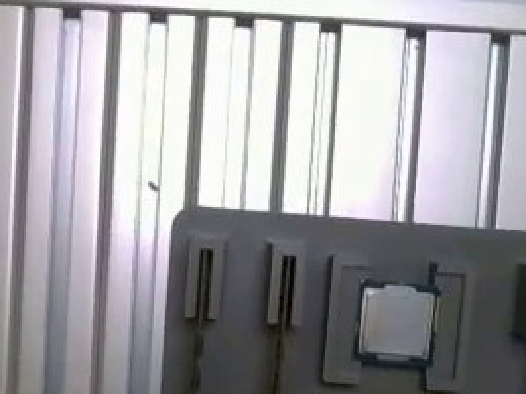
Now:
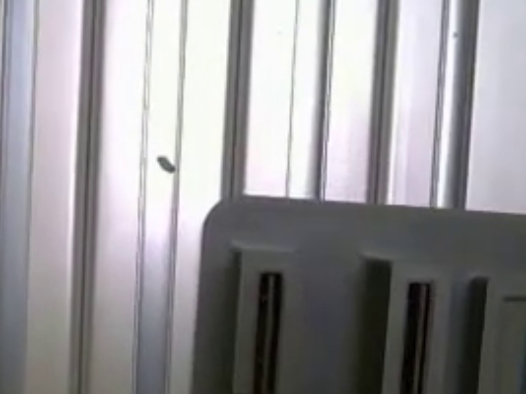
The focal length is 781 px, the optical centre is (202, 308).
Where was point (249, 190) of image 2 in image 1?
[200, 203]
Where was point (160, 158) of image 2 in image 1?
[149, 183]
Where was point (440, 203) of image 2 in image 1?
[313, 211]
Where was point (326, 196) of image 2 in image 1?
[245, 207]
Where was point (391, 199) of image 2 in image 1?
[284, 209]
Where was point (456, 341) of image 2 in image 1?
[318, 292]
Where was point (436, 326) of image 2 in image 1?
[302, 281]
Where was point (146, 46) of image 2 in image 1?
[141, 118]
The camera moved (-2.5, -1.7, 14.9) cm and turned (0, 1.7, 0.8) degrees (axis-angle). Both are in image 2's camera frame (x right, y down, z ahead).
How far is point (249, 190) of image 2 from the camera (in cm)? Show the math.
Match in image 1: (200, 203)
Lens distortion: small
Corrected for the turn = (200, 203) rotated by (0, -1.7, -0.8) degrees = (175, 203)
Shift in x = 175 - 249 = -74 px
Pixels from centre = 175 - 202 = -27 px
Depth = (focal length × move right - pixels from centre × move ahead) / shift = (781 × (-2.5) - (-27) × 14.9) / (-74) = (-1952.5 - (-402.3)) / (-74) = -1550.2 / (-74) = 20.9 cm
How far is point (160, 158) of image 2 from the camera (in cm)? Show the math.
Match in image 1: (149, 183)
Lens distortion: small
Corrected for the turn = (149, 183) rotated by (0, -1.7, -0.8) degrees = (124, 184)
Shift in x = 124 - 160 = -36 px
Pixels from centre = 124 - 202 = -78 px
Depth = (focal length × move right - pixels from centre × move ahead) / shift = (781 × (-2.5) - (-78) × 14.9) / (-36) = (-1952.5 - (-1162.2)) / (-36) = -790.3 / (-36) = 22.0 cm
